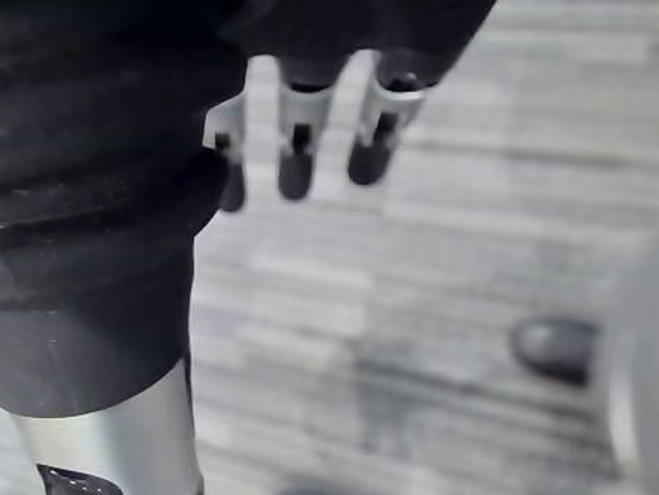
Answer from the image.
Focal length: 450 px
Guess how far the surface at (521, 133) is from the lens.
About 23.9 inches.
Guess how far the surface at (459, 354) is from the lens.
About 22.4 inches.
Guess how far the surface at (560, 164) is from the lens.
About 23.4 inches.
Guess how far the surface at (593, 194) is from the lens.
About 22.9 inches.
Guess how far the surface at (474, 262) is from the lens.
About 23.1 inches.
